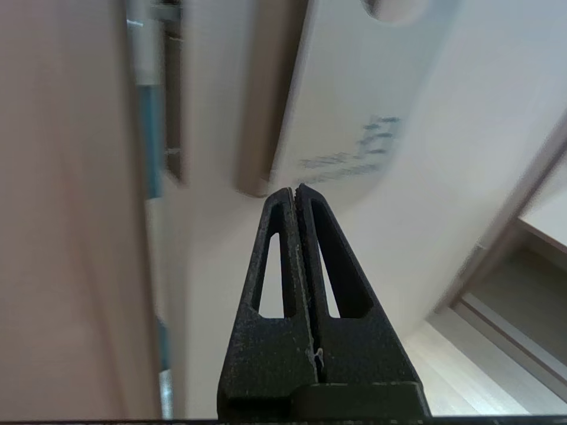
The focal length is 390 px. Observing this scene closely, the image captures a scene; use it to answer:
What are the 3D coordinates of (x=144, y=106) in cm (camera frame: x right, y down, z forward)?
(-8.8, -6.7, 23.9)

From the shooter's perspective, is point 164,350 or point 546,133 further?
point 546,133

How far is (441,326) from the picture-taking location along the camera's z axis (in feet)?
3.835

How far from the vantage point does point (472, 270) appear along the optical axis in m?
1.126

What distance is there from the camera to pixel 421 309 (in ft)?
3.542

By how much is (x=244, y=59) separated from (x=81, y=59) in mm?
94

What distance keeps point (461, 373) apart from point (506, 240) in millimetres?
384

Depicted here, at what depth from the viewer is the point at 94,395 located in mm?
401

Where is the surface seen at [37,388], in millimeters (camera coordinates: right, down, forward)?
(-230, 165, 341)

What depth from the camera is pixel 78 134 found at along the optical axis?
0.784 feet

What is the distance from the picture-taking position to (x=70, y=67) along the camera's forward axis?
214 millimetres

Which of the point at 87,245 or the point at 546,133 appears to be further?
the point at 546,133

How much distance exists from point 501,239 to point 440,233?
16.69 inches

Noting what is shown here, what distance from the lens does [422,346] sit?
111.8 cm

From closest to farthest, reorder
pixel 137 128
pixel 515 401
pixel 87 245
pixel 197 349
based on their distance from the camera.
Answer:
pixel 137 128 < pixel 87 245 < pixel 197 349 < pixel 515 401

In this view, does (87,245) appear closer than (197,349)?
Yes

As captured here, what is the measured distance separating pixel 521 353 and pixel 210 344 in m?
1.057

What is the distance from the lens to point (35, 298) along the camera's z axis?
0.289 metres

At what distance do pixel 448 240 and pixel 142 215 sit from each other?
28.47 inches

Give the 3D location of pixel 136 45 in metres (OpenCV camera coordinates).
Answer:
(-0.084, -0.096, 0.215)

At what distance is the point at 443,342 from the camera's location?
3.732 ft

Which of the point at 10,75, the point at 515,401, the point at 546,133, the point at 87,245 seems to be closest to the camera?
the point at 10,75

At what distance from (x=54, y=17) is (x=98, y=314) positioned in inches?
9.75
